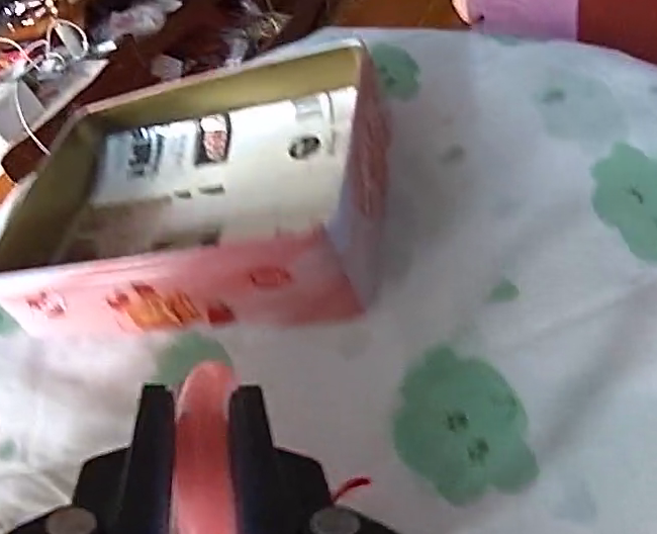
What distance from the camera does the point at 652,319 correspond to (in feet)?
0.652

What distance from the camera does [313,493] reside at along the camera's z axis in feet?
0.295

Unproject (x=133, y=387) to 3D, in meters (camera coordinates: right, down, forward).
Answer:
(-0.086, 0.055, 0.264)

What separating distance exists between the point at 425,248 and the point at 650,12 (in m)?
0.323

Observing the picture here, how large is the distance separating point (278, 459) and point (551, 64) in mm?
291

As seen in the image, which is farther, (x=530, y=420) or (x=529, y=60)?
(x=529, y=60)

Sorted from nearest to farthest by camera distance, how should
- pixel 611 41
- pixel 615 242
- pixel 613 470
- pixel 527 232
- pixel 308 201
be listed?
pixel 613 470
pixel 615 242
pixel 527 232
pixel 308 201
pixel 611 41

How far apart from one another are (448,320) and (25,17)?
1.435 m

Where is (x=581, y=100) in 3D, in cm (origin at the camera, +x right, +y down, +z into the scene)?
(13.0, -8.0, 28.4)

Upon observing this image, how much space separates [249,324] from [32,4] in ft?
4.581

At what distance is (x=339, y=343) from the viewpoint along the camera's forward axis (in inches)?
9.76

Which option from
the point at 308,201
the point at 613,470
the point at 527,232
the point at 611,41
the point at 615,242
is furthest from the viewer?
the point at 611,41

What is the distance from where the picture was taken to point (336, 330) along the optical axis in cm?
25.3

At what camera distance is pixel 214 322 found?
270 mm

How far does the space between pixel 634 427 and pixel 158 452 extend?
153mm

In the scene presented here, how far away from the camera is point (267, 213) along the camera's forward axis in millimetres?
318

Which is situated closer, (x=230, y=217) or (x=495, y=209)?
(x=495, y=209)

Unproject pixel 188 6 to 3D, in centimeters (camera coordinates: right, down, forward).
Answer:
(-34.2, -67.8, 147.9)

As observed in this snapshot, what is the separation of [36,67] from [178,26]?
0.384 metres

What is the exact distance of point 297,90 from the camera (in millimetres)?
352

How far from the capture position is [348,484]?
200 millimetres

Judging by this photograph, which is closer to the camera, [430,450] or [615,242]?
[430,450]

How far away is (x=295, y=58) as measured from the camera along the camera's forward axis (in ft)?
1.095
